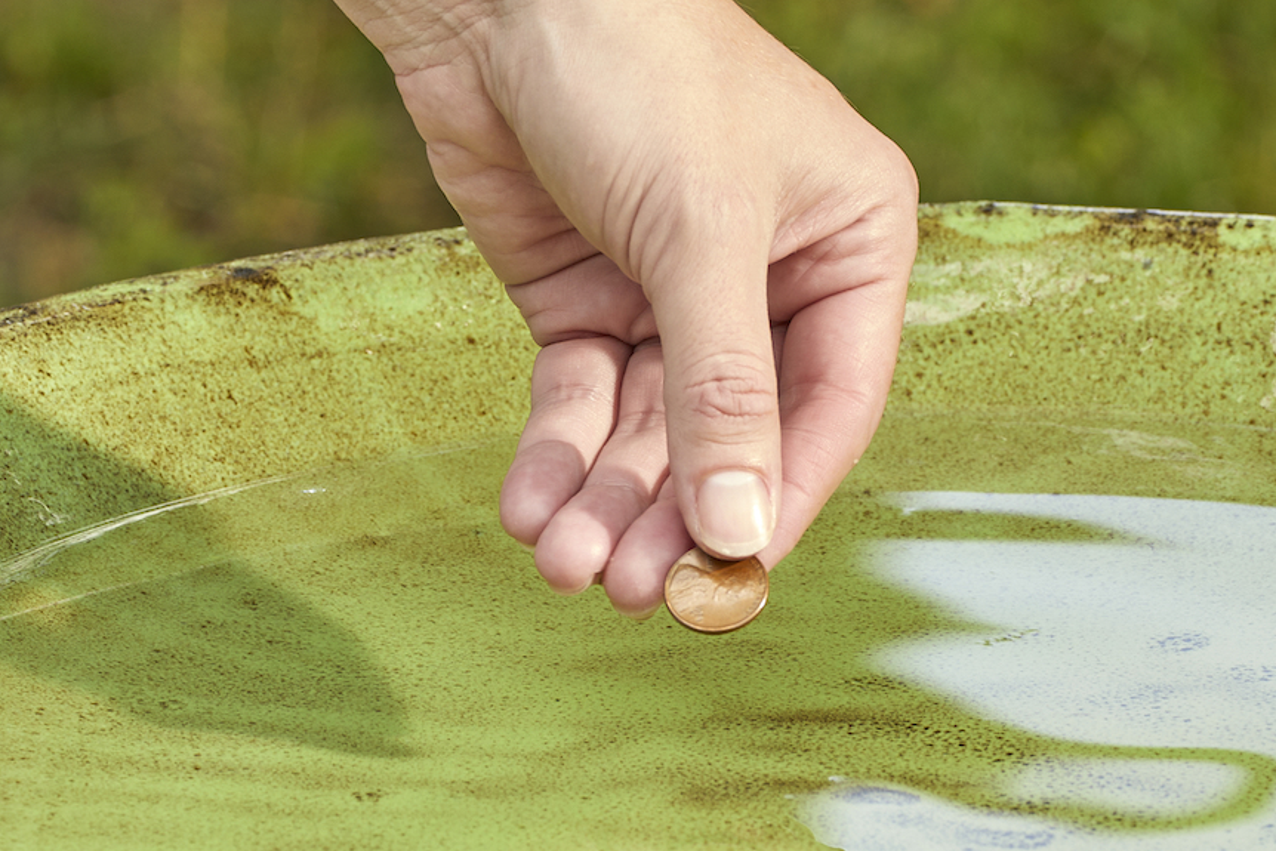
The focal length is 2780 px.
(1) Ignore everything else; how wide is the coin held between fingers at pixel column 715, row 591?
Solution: 0.019 m
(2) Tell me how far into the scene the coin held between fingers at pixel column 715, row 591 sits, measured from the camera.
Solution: 0.513 m
